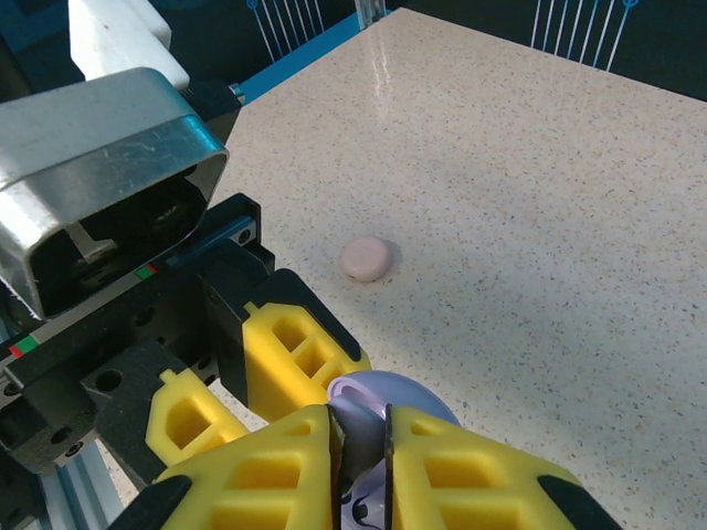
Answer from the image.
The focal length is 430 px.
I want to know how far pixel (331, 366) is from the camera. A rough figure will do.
5 inches
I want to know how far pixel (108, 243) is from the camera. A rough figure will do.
4 inches
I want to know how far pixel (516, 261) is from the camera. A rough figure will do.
16 inches
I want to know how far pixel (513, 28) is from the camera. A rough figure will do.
24 inches
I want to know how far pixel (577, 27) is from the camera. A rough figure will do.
21 inches
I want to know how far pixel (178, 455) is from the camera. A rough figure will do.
4 inches
